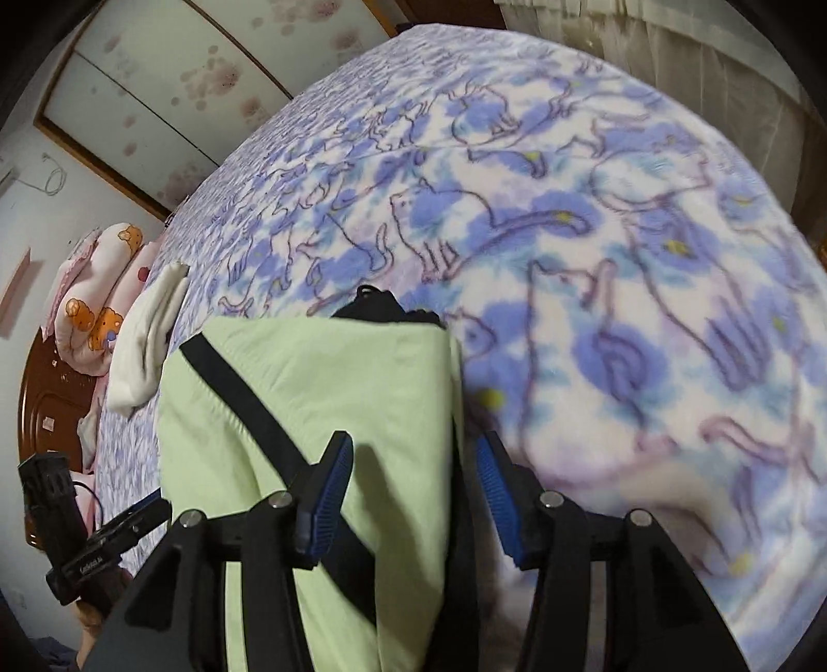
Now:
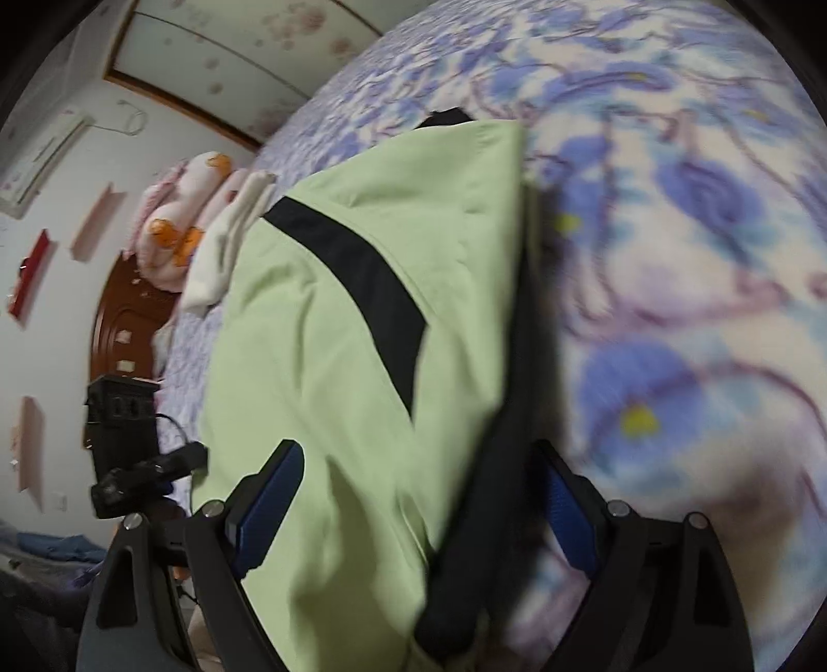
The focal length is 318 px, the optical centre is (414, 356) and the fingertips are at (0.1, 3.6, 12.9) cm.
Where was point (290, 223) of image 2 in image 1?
[215, 378]
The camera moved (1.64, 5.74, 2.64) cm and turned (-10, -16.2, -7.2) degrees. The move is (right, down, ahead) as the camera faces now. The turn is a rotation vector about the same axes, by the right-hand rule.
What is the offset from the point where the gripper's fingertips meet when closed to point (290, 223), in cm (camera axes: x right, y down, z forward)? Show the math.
Same point in image 1: (215, 378)
Lens distortion: too large to triangulate
Depth by eye: about 20.3 cm
Right of the camera: about -9.0 cm
Down from the camera: about -9.6 cm
Offset = (right, down, depth) - fingertips = (-9.0, -9.6, 20.3) - (0.1, 3.6, 12.9) = (-9.1, -13.2, 7.4) cm
Between the fingers? no
